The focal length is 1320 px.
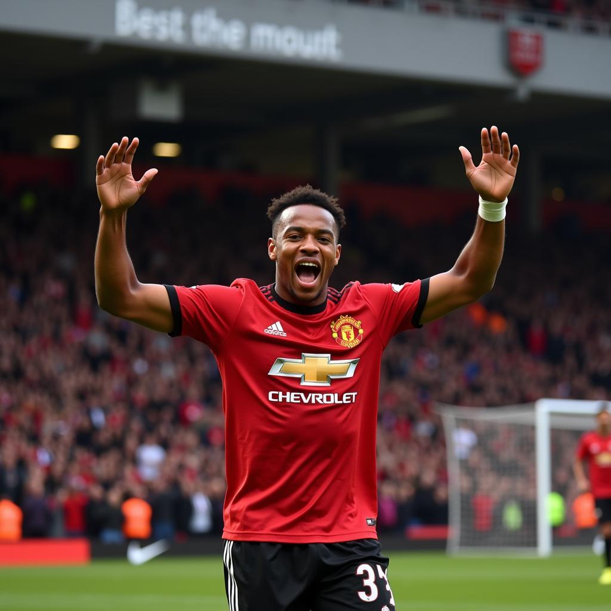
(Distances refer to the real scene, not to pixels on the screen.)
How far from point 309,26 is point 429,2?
3744mm

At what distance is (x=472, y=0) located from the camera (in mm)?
30938

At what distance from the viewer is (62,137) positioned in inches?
1353

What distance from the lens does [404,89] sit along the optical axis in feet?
101

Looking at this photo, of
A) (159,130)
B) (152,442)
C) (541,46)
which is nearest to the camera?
(152,442)

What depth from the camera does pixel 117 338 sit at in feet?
87.4

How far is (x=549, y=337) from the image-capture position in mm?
33312

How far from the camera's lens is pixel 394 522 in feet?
82.3

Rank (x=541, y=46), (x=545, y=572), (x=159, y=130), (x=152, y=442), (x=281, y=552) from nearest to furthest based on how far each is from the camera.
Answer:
1. (x=281, y=552)
2. (x=545, y=572)
3. (x=152, y=442)
4. (x=541, y=46)
5. (x=159, y=130)

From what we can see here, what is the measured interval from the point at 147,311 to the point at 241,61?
900 inches

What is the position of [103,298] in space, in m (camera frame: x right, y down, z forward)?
(-0.76, -0.03, 4.95)

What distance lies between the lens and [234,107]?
33.4 metres

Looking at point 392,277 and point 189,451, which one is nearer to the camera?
point 189,451

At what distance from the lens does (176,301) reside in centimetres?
507

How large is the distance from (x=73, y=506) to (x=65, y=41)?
29.8 feet

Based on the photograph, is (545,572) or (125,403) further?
(125,403)

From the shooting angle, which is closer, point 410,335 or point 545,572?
point 545,572

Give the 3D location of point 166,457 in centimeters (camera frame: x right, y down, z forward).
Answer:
(-248, 271, 2350)

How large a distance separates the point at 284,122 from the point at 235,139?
223cm

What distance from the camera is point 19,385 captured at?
23547 mm

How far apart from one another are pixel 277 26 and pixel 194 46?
186 centimetres

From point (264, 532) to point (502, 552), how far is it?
20.8 meters

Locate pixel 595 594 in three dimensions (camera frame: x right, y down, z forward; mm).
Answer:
(3106, 3099, 14133)
